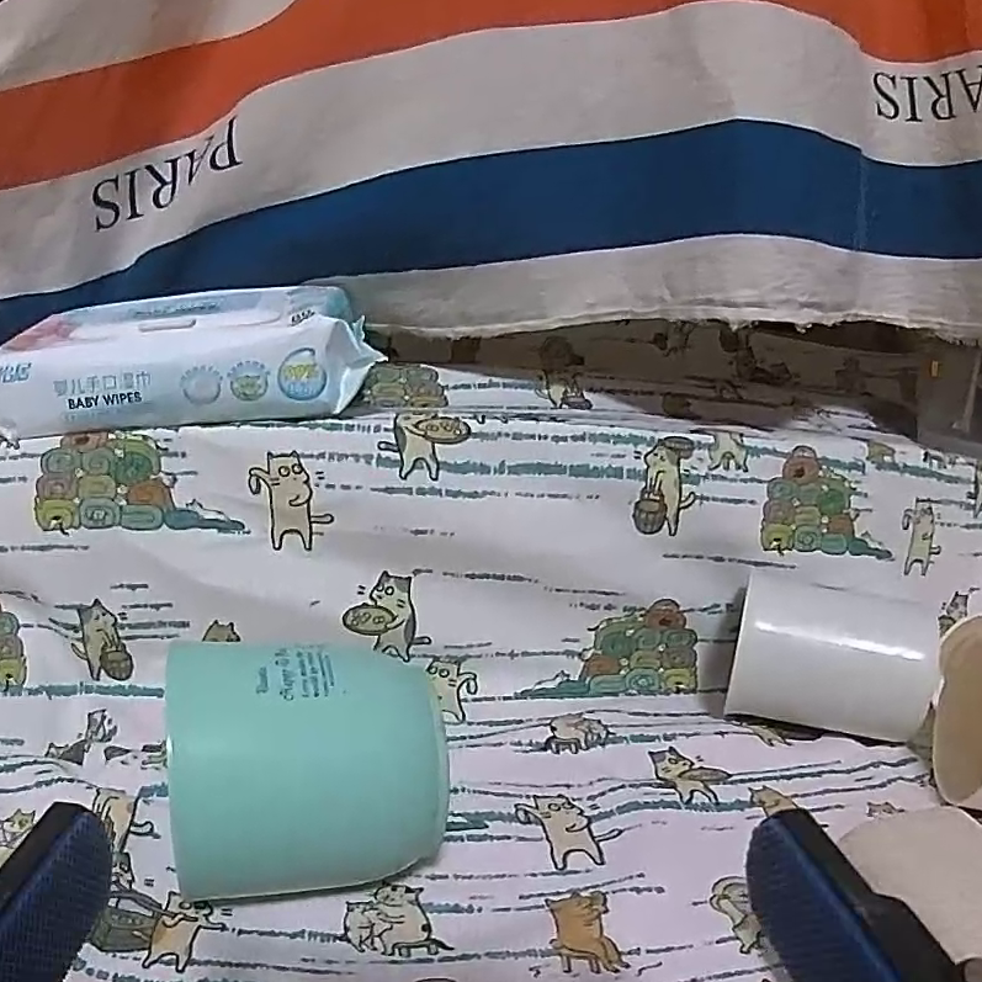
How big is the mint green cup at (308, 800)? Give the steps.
Physical size ≈ 8.3 cm
Edge pixels: (304, 646), (311, 891)
Size in the image = √((311 − 304)² + (891 − 646)²) = 245 px
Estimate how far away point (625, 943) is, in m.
0.236
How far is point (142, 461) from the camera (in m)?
0.368
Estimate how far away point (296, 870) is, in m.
0.234
